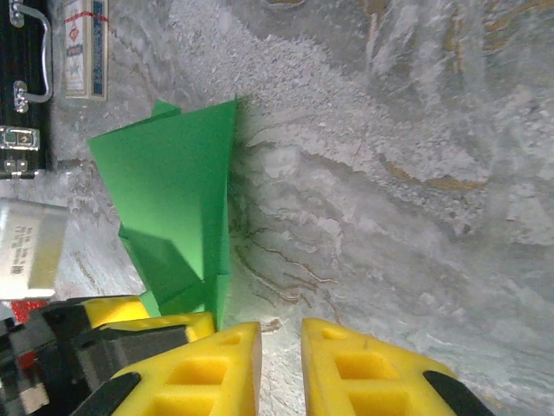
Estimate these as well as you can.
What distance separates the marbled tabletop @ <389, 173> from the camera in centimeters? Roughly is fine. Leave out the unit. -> 14
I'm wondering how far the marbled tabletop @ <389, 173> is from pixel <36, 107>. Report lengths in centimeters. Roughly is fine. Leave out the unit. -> 46
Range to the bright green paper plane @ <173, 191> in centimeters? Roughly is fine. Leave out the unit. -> 19
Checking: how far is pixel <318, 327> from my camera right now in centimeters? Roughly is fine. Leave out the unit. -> 8
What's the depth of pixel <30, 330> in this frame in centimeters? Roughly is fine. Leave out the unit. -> 16
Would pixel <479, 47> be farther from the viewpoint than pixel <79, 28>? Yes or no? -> no
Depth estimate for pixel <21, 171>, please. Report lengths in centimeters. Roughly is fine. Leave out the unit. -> 42
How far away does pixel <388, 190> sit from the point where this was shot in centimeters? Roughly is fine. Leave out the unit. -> 14
